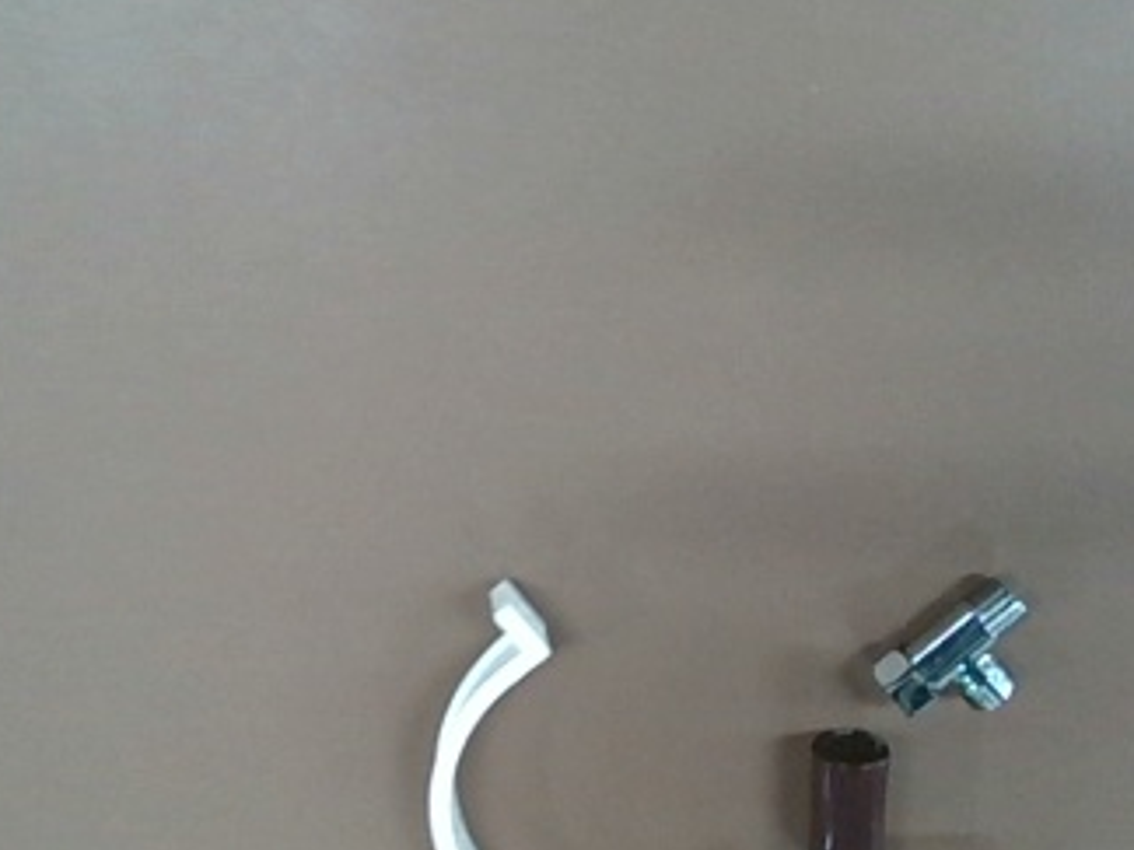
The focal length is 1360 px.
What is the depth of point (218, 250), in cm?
46.4
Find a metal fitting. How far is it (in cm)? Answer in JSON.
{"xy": [950, 662], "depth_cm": 49.6}
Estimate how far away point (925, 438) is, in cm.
48.7
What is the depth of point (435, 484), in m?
0.49
